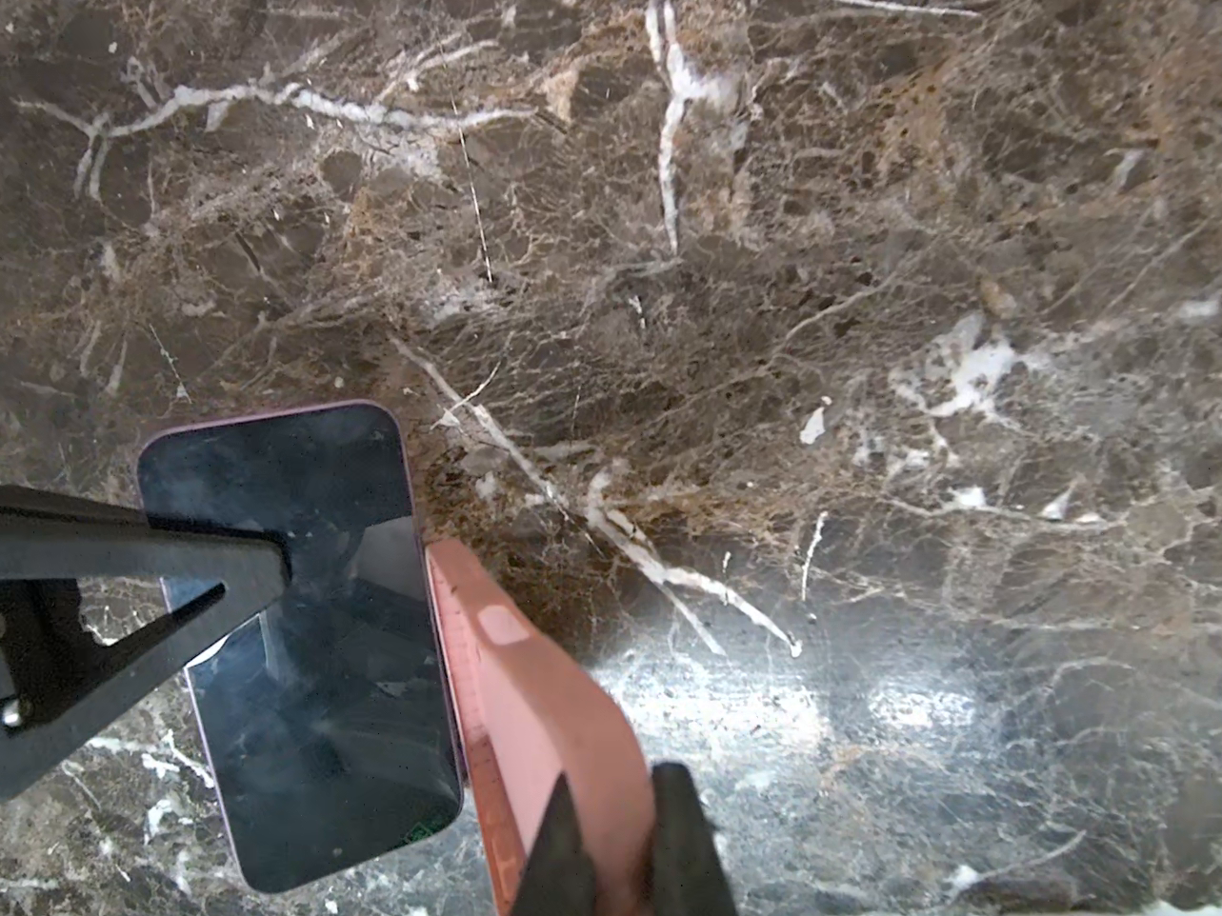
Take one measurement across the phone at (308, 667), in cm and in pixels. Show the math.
Real span ≈ 13.9 cm
Opposite edges: (261, 416), (347, 867)
Span in the image = √((347 - 261)² + (867 - 416)²) = 459 px
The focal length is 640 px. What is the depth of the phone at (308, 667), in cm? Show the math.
Distance from the camera = focal length · real span / span in the image = 640 · 13.9 / 459 = 19.4 cm
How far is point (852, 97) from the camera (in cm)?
18.7
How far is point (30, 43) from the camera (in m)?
0.259
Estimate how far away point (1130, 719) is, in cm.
18.3
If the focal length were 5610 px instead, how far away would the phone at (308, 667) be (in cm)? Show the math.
Distance from the camera = focal length · real span / span in the image = 5610 · 13.9 / 459 = 169.9 cm
